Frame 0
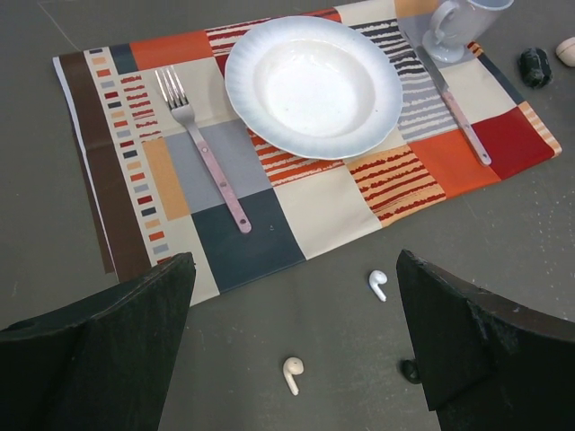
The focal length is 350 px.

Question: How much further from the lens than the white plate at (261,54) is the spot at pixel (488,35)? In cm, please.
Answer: 13 cm.

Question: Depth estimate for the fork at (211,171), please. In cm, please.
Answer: 38 cm.

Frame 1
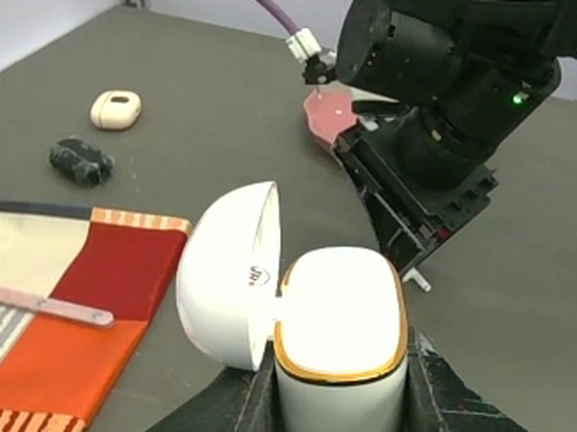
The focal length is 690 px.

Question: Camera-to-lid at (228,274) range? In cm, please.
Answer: 11 cm.

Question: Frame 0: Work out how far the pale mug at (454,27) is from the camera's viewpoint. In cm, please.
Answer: 45 cm.

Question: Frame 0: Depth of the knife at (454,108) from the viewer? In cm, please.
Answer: 47 cm.

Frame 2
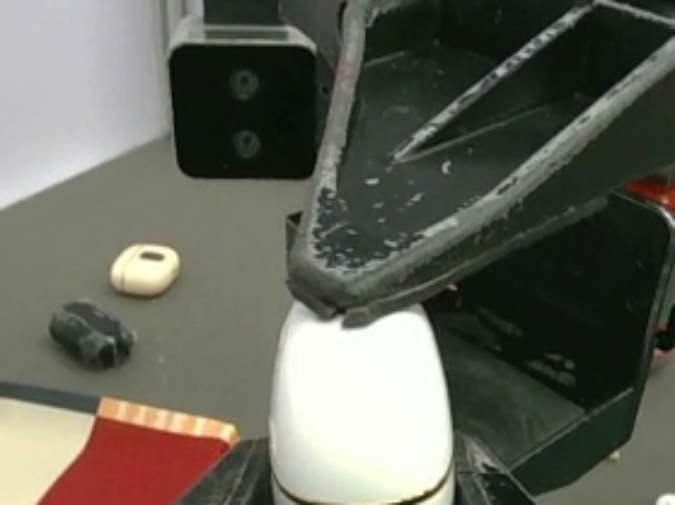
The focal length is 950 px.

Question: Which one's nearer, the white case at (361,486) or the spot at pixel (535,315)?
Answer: The white case at (361,486).

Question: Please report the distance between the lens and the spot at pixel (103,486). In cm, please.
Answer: 50 cm.

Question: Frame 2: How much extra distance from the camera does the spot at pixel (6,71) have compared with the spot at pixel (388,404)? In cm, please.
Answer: 73 cm.

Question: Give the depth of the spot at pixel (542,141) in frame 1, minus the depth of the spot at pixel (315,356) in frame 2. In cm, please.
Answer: 56 cm.

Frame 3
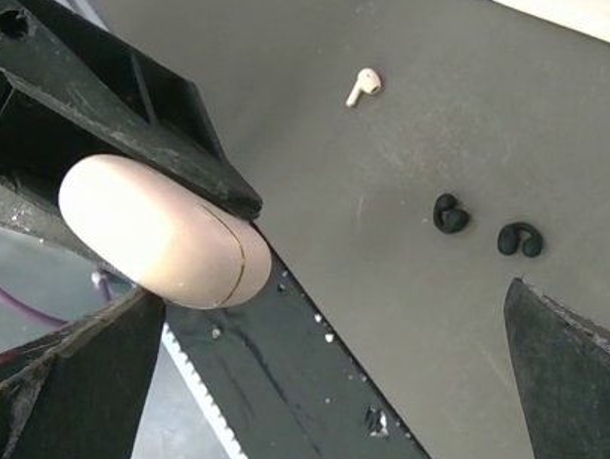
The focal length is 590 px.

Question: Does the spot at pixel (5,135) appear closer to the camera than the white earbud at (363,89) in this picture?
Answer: Yes.

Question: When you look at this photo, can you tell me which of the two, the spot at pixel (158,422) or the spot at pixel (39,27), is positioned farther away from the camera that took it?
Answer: The spot at pixel (158,422).

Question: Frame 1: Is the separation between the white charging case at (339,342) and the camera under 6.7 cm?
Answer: No.

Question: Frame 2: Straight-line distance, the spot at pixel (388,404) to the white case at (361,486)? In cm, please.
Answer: 1 cm.

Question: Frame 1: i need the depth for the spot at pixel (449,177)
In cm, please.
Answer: 44 cm.

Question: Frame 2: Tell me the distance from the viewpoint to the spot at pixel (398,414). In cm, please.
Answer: 11 cm.

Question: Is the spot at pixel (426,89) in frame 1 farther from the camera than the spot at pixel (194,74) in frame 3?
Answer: No.

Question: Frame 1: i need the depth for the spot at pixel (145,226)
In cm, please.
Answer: 58 cm.

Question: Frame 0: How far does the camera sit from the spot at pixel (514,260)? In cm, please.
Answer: 40 cm.

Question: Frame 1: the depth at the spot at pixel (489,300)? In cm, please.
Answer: 51 cm.

